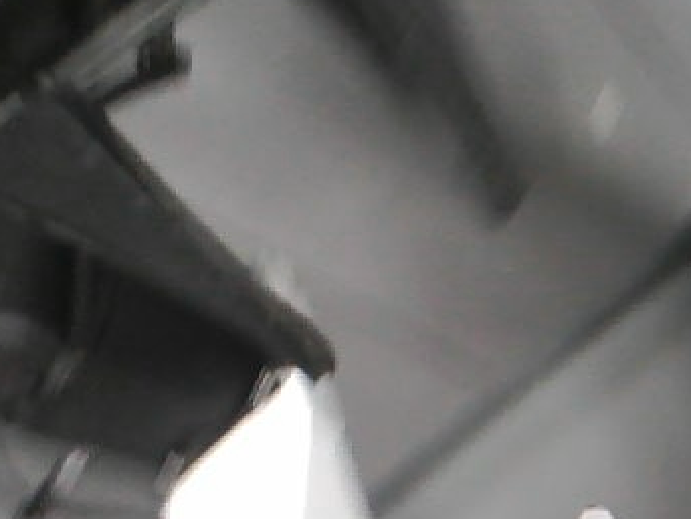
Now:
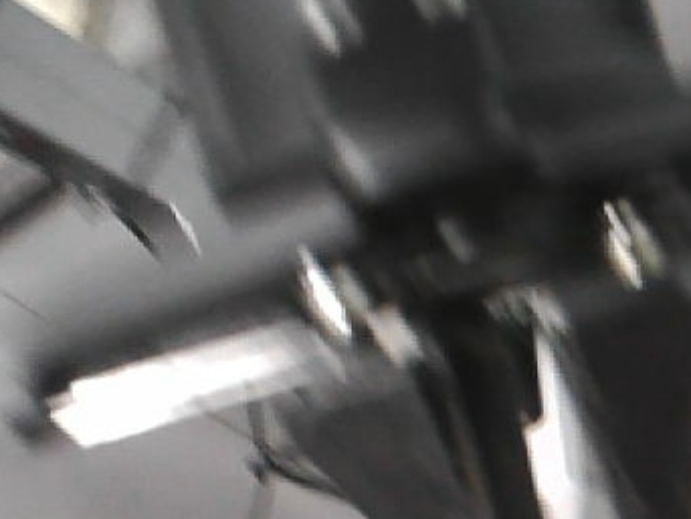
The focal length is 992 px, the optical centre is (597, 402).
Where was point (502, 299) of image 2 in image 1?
out of view
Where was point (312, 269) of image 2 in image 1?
out of view
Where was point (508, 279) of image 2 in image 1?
out of view
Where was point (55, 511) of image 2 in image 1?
out of view
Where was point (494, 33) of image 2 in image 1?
out of view
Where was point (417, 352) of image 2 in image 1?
out of view
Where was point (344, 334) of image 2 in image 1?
out of view
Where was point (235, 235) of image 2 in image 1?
out of view
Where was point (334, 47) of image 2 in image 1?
out of view
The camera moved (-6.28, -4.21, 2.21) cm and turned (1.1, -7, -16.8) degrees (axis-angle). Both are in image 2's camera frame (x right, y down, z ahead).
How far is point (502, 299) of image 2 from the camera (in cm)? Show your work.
Match in image 1: out of view, so can't triangulate
Estimated depth ≈ 14.2 cm
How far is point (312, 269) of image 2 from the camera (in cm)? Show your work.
Match in image 1: out of view, so can't triangulate
Estimated depth ≈ 13.6 cm
